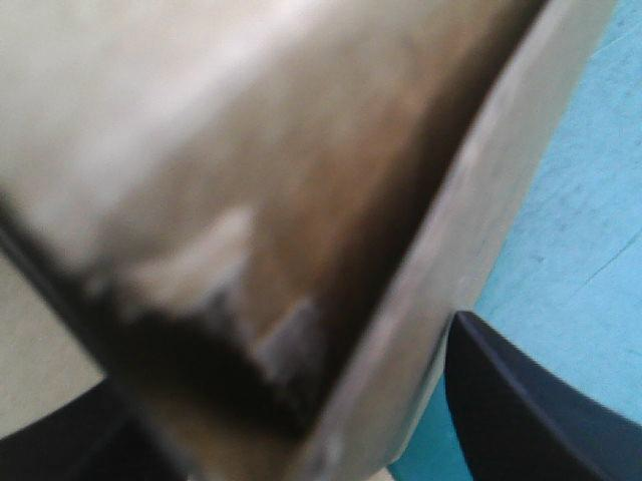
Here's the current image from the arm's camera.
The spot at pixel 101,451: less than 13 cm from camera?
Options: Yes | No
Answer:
Yes
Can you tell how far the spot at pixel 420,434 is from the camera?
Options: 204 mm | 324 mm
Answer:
204 mm
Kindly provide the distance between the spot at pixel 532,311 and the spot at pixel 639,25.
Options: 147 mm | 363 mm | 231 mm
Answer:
147 mm
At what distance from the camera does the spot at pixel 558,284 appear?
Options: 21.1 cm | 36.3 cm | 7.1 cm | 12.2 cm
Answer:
21.1 cm
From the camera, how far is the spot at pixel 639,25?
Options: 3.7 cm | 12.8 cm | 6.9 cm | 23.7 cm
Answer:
23.7 cm
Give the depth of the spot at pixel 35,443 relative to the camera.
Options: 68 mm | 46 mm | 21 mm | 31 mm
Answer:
68 mm
